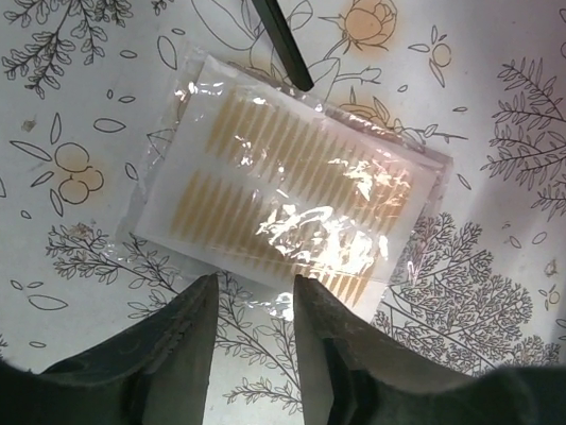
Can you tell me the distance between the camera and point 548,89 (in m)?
0.182

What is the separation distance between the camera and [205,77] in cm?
13.9

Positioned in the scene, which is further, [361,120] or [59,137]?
[361,120]

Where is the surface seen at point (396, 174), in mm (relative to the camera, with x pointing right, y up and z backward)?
(40, 13, -166)

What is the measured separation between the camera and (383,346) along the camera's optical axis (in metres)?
0.088

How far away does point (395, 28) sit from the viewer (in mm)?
157

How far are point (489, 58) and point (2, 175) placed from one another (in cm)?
16.7

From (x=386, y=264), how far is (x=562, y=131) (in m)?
0.090

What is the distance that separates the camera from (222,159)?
0.145 meters

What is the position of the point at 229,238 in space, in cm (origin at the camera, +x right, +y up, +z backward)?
(-1.8, -0.9, -15.1)

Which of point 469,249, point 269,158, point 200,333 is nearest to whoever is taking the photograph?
point 200,333

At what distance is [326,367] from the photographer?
0.283 ft

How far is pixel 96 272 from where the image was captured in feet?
0.455

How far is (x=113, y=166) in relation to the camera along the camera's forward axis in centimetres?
13.5

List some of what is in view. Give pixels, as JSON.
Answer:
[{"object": "clear strip packet", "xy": [287, 188]}]

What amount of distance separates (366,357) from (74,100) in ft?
0.350

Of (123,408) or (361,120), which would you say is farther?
(361,120)

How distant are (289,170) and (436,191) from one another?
0.059m
